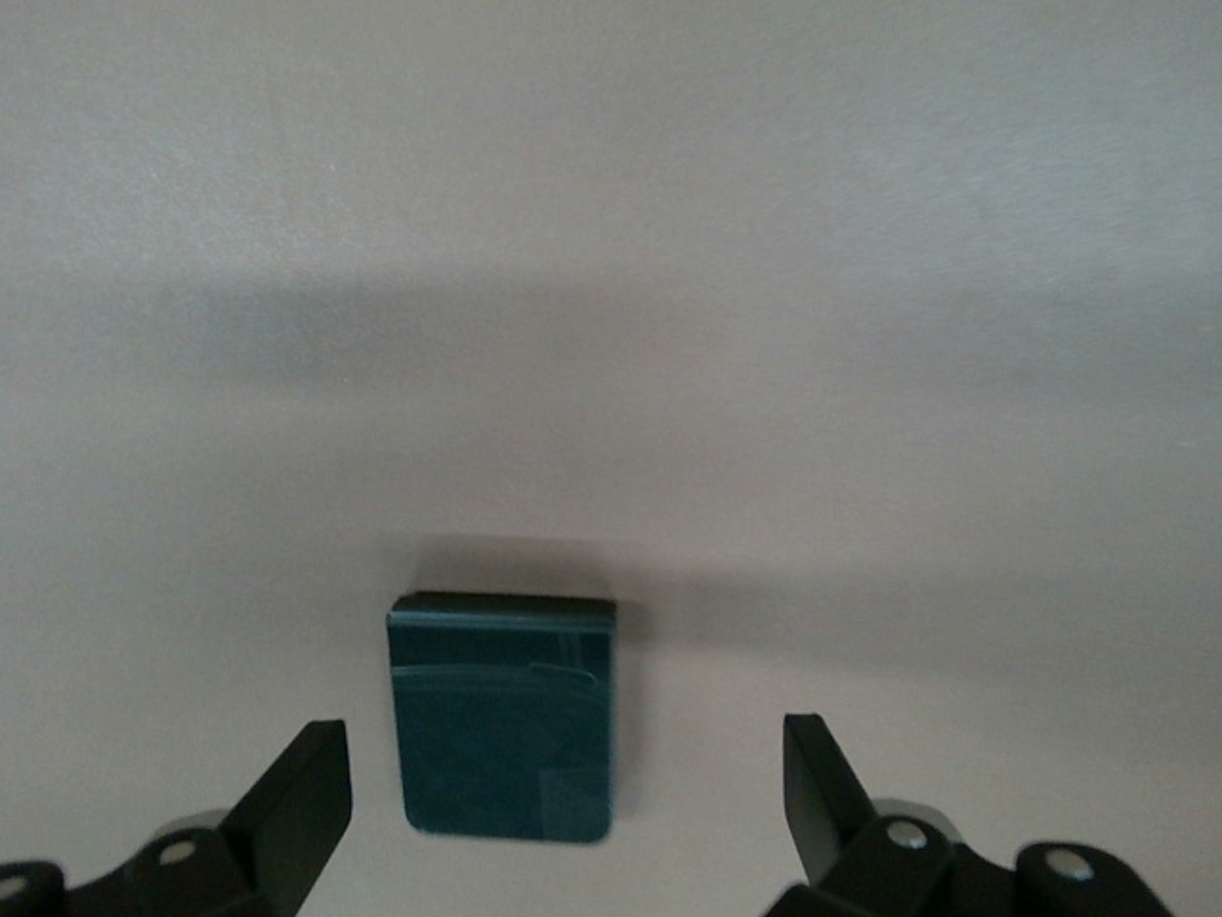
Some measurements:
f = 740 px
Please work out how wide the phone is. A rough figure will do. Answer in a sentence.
I'd estimate 0.07 m.
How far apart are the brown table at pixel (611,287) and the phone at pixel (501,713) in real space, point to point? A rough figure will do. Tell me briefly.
0.13 m
